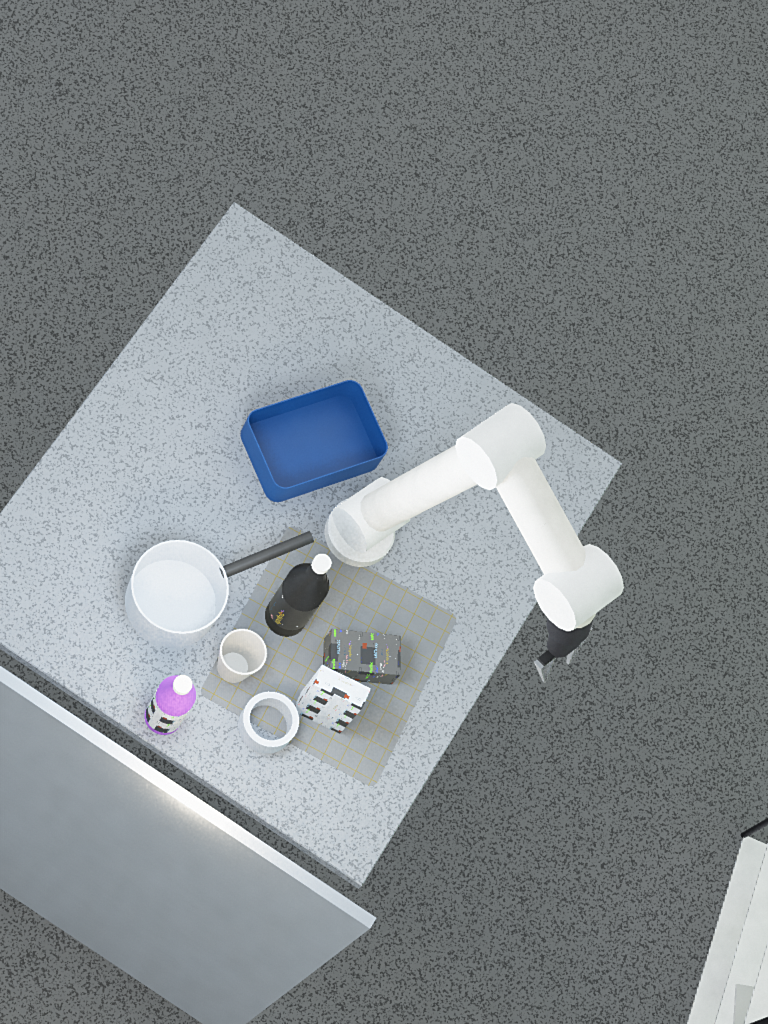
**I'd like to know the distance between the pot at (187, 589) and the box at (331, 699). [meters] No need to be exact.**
0.4 m.

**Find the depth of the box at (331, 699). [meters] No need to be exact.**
4.1 m.

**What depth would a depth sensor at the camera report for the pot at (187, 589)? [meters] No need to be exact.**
4.2 m.

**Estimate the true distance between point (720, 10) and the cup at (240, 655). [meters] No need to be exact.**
2.6 m.

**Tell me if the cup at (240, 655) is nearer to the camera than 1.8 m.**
No.

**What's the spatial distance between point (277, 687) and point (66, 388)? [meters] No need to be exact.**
1.3 m.

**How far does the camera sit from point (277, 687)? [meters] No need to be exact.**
4.2 m.

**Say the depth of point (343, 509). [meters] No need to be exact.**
4.2 m.

